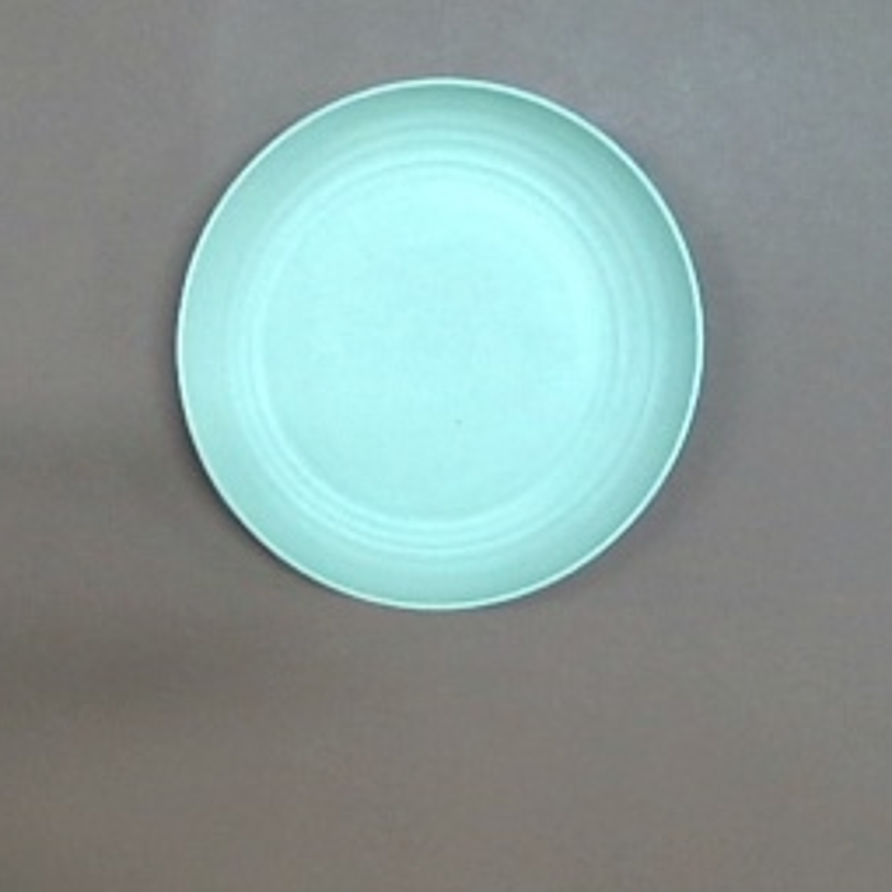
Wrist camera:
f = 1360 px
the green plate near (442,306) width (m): 0.224
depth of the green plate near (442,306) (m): 0.590
